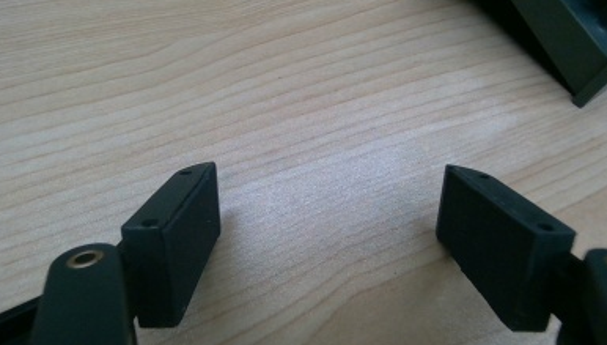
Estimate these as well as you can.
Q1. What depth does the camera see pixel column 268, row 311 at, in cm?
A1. 9.8 cm.

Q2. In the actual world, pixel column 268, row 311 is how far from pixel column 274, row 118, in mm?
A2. 68 mm.

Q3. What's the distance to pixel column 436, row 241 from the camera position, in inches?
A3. 4.3 in.

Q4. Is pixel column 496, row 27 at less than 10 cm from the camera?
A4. No.

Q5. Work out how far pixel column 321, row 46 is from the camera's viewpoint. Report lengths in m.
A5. 0.148 m.

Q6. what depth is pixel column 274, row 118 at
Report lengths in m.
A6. 0.130 m.

